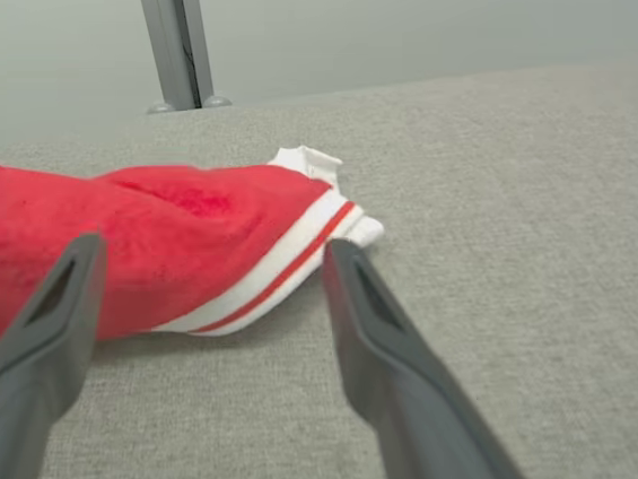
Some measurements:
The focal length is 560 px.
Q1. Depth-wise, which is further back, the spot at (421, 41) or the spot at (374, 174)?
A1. The spot at (421, 41) sits farther back.

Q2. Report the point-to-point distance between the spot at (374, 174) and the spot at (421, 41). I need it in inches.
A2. Around 16.5 inches.

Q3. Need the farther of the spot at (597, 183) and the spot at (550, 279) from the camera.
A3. The spot at (597, 183), by depth.

